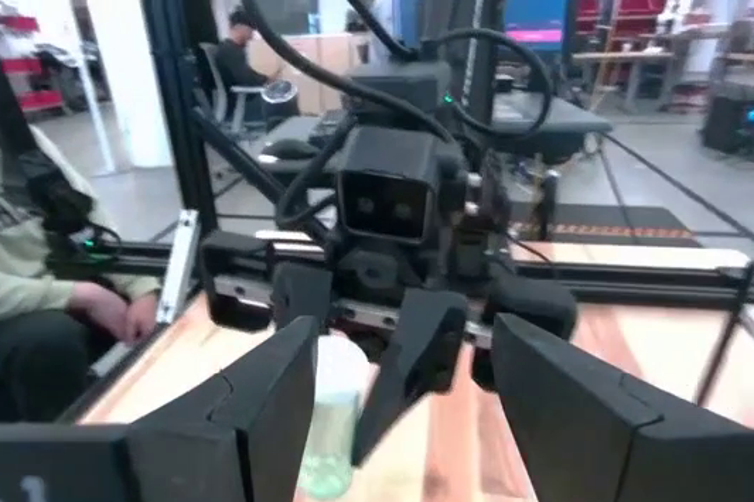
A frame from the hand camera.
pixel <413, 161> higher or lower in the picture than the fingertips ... higher
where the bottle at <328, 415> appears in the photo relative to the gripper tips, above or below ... below
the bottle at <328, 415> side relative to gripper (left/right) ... left
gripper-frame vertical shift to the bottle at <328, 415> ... down: 1.9 inches
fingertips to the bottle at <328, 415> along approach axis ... 1.1 inches
